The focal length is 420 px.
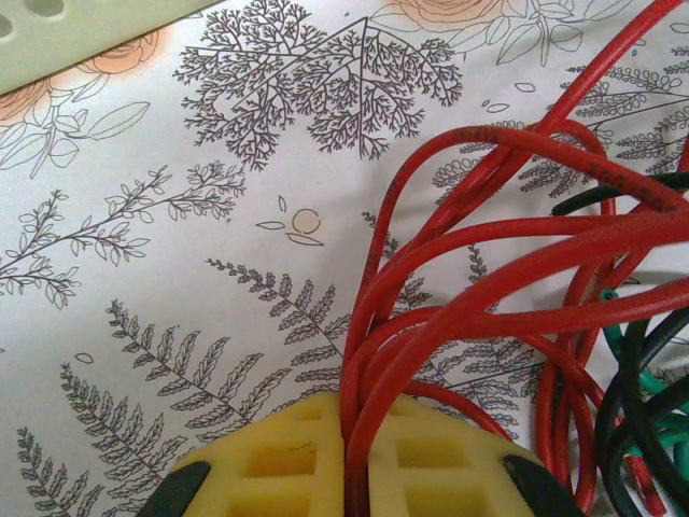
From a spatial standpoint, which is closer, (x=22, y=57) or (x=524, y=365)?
(x=524, y=365)

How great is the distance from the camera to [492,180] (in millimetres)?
88

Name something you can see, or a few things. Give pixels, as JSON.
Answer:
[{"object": "red strands", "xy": [361, 377]}]

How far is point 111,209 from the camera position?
11.9 cm

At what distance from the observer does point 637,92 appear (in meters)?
0.113

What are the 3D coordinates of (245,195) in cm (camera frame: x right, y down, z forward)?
(-2.8, -1.8, 11.6)

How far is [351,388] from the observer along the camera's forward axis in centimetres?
7.8

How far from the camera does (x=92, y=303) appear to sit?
0.112 m

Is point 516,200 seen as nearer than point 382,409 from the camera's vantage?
No

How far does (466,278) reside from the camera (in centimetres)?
10.5

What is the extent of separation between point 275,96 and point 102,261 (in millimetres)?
67

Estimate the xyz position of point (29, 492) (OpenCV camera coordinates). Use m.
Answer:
(-0.077, 0.057, 0.101)

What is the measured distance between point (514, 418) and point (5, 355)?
0.428 ft

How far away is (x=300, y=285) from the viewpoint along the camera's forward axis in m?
0.108

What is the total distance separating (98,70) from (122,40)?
0.012 meters

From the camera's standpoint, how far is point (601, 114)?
0.112m

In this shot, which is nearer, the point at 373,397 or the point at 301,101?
the point at 373,397

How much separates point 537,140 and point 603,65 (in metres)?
0.033
